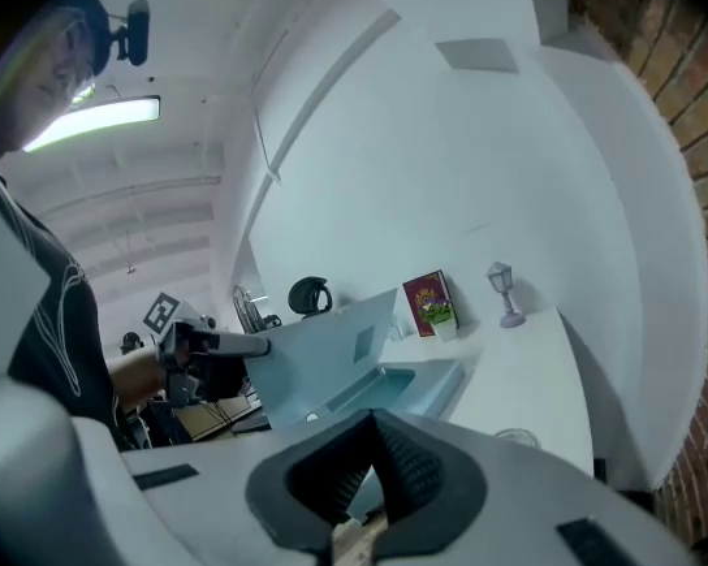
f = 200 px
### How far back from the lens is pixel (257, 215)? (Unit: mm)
1796 mm

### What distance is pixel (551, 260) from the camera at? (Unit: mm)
392 mm

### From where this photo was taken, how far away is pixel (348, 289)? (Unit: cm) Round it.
104 cm

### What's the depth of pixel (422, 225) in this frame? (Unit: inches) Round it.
27 in

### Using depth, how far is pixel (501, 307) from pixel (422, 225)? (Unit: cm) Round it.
39 cm

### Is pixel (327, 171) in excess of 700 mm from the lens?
yep

